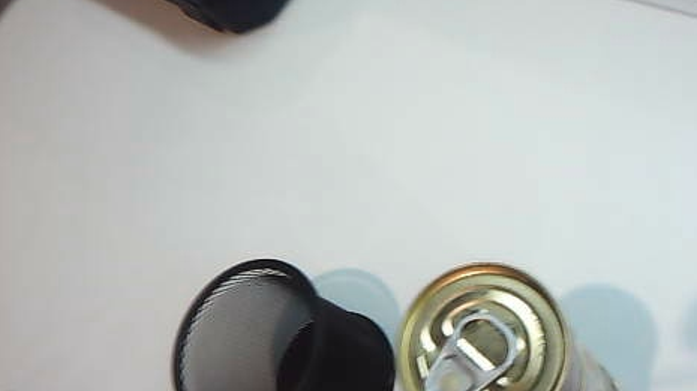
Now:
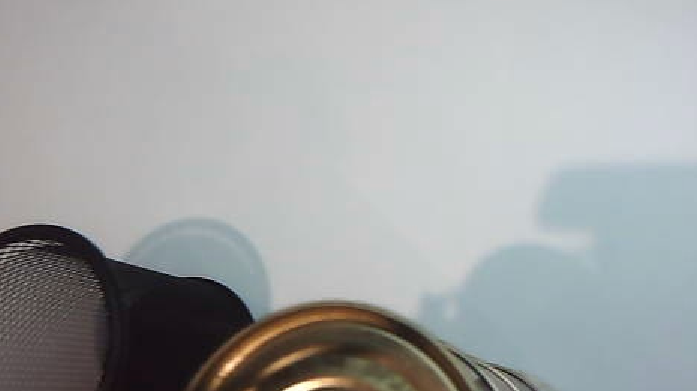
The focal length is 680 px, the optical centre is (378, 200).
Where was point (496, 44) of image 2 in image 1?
[573, 143]
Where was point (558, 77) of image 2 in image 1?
[619, 166]
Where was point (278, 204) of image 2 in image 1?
[410, 259]
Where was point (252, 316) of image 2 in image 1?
[391, 341]
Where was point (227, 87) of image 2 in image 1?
[371, 176]
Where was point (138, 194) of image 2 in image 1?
[305, 253]
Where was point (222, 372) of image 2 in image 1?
[425, 300]
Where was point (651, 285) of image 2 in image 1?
[692, 315]
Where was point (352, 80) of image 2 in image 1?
[465, 170]
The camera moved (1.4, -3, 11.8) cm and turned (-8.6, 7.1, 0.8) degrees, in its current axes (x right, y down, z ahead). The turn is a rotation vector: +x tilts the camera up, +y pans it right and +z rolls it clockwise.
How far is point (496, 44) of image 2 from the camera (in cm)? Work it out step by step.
Match in image 1: (573, 143)
Lens distortion: small
With the camera's turn undone = (573, 143) rotated by (8.6, -7.1, -0.8) degrees = (486, 39)
Shift in x = 486 − 496 = -10 px
Pixels from centre = 486 − 378 = 108 px
Depth = (focal length × move right − pixels from centre × move ahead) / shift = (680 × 1.4 − 108 × 11.8) / (-10) = (952 − 1274.4) / (-10) = -322.4 / (-10) = 32.2 cm
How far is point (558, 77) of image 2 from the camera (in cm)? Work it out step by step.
Match in image 1: (619, 166)
Lens distortion: small
With the camera's turn undone = (619, 166) rotated by (8.6, -7.1, -0.8) degrees = (530, 62)
Shift in x = 530 − 558 = -28 px
Pixels from centre = 530 − 378 = 152 px
Depth = (focal length × move right − pixels from centre × move ahead) / shift = (680 × 1.4 − 152 × 11.8) / (-28) = (952 − 1793.6) / (-28) = -841.6 / (-28) = 30.1 cm
